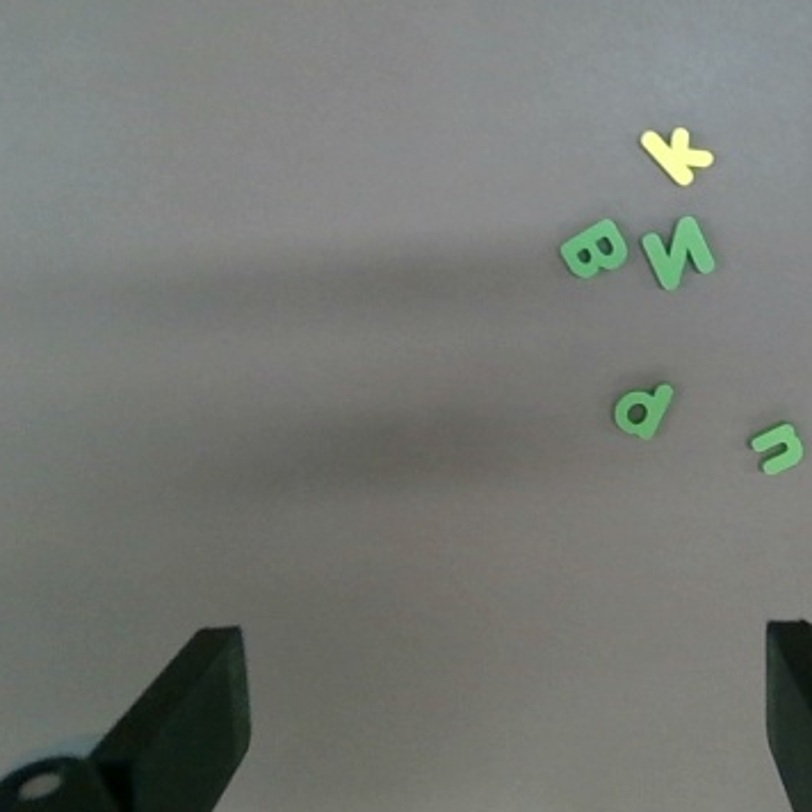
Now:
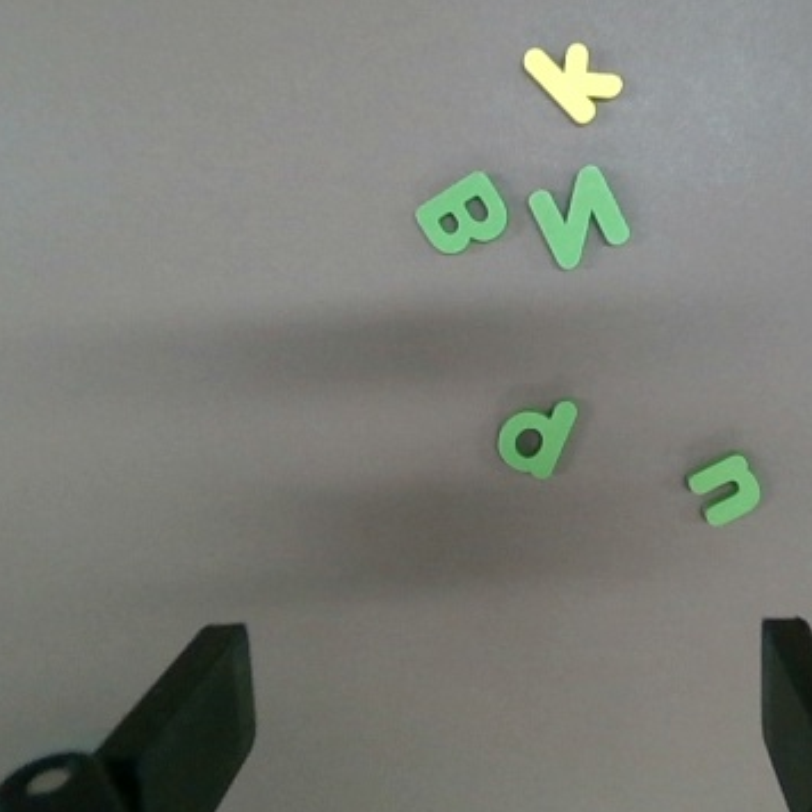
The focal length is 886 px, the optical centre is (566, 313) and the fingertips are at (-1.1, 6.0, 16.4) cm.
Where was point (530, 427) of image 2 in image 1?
[638, 403]
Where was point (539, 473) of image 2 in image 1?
[644, 435]
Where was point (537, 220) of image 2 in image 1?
[647, 254]
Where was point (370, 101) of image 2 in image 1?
[528, 166]
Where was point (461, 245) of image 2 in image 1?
[593, 271]
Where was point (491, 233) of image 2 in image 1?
[614, 263]
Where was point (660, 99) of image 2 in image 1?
[740, 167]
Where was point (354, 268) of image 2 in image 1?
[513, 286]
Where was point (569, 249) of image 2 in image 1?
[670, 275]
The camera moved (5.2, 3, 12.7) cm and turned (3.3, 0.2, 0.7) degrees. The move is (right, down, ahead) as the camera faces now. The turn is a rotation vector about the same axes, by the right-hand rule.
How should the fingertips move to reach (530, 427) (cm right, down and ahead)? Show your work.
Match in image 1: (638, 403)
Lens distortion: small
Corrected for the turn = (638, 403) rotated by (-3.3, -0.2, -0.7) degrees = (637, 454)
Disparity in x = 637 - 530 = 107 px
Pixels from centre = 637 - 566 = 71 px
Depth = (focal length * move right - pixels from centre * move ahead) / disparity = (886 * 5.2 - 71 * 12.7) / 107 = (4607.2 - 901.7) / 107 = 3705.5 / 107 = 34.6 cm
Right of the camera = (x - centre x) * depth / focal length = (530 - 566) * 34.6 / 886 = -1.4 cm
Down from the camera = (y - centre y) * depth / focal length = (427 - 313) * 34.6 / 886 = 4.5 cm
Offset = (right, down, depth) - fingertips = (-1.4, 4.5, 34.6) - (-1.1, 6.0, 16.4) = (-0.3, -1.5, 18.2) cm
Between the fingers? no
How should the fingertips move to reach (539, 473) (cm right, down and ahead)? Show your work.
Match in image 1: (644, 435)
Lens distortion: small
Corrected for the turn = (644, 435) rotated by (-3.3, -0.2, -0.7) degrees = (643, 486)
Disparity in x = 643 - 539 = 104 px
Pixels from centre = 643 - 566 = 77 px
Depth = (focal length * move right - pixels from centre * move ahead) / disparity = (886 * 5.2 - 77 * 12.7) / 104 = (4607.2 - 977.9) / 104 = 3629.3 / 104 = 34.9 cm
Right of the camera = (x - centre x) * depth / focal length = (539 - 566) * 34.9 / 886 = -1.1 cm
Down from the camera = (y - centre y) * depth / focal length = (473 - 313) * 34.9 / 886 = 6.3 cm
Offset = (right, down, depth) - fingertips = (-1.1, 6.3, 34.9) - (-1.1, 6.0, 16.4) = (0.0, 0.3, 18.5) cm
Between the fingers? no
